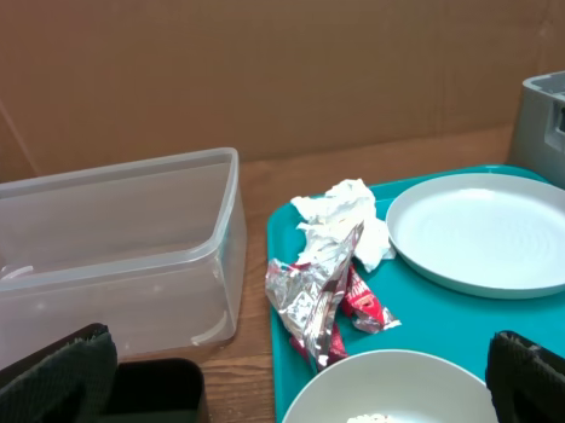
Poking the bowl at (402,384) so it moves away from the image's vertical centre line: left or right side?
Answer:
left
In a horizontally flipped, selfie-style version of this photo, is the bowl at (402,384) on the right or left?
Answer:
left
